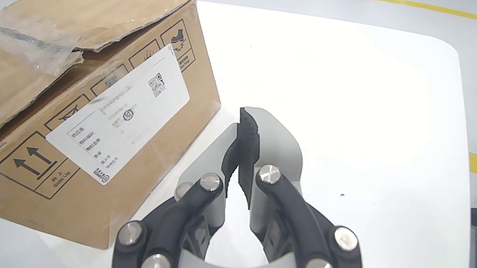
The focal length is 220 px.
distance the closed brown cardboard box @ (65,93) and the white label @ (119,120)
(Unit: centimeters) Number only.
Answer: 5.0
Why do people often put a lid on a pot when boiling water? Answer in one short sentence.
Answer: A lid traps heat so the water boils faster.
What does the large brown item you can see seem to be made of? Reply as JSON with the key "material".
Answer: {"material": "cardboard"}
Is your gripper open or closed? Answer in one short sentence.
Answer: My gripper is closed, or very nearly so.
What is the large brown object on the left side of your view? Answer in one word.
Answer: Box
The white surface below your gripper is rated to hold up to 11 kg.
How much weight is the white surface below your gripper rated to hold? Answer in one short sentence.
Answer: It is rated to hold up to 11 kg.
